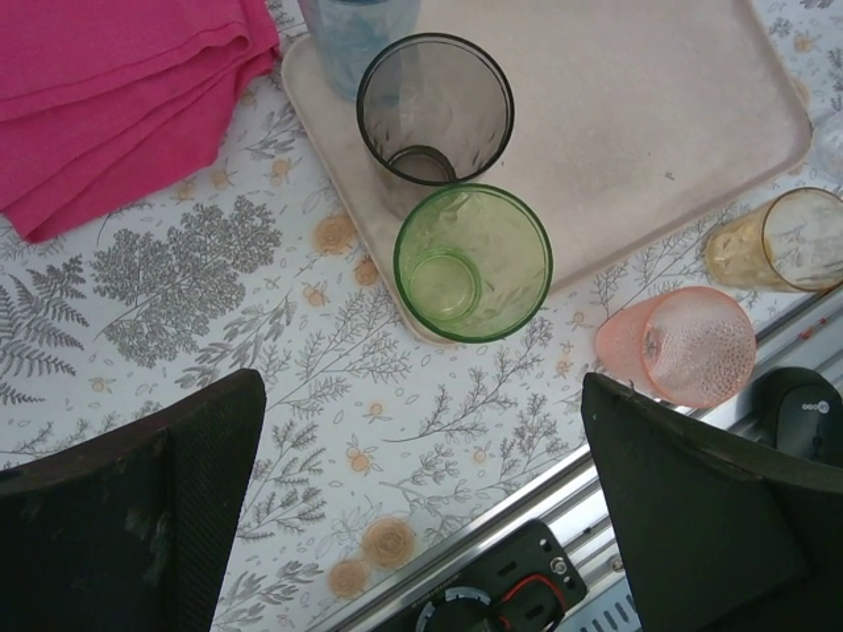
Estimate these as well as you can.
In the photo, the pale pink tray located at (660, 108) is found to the right of the gripper.
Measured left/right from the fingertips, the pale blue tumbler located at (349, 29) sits 4.3 centimeters to the left.
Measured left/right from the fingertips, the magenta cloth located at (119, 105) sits 21.8 centimeters to the left.
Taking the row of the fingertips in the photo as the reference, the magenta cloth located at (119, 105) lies above it.
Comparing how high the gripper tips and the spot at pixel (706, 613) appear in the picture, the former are higher.
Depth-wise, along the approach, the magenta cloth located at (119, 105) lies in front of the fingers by 26.8 centimeters.
